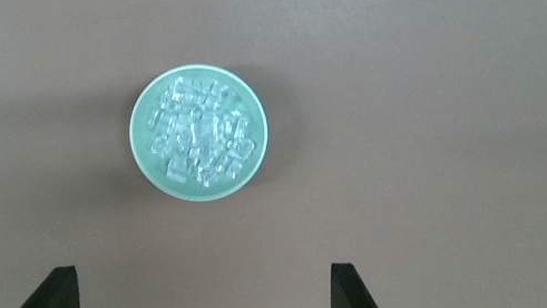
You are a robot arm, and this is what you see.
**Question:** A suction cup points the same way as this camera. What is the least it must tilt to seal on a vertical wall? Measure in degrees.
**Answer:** 75

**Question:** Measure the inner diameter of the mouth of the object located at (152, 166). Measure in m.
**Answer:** 0.128

